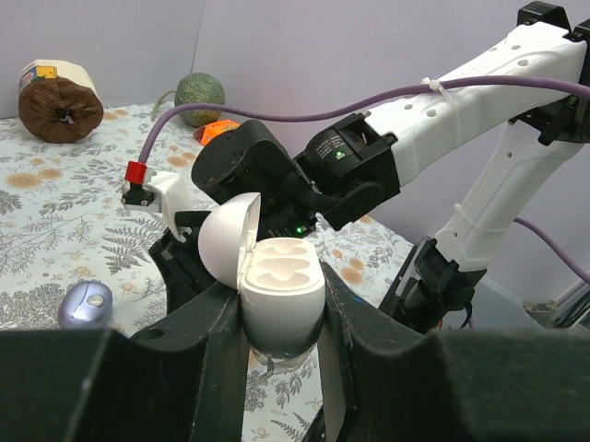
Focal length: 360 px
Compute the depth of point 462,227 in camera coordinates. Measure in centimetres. 46.5 cm.
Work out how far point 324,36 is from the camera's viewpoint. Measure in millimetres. 780 mm.
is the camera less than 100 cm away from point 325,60 Yep.
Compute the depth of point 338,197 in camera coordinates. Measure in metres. 0.299 m.
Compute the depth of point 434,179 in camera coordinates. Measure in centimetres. 77.5 cm.
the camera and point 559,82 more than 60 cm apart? Nope.
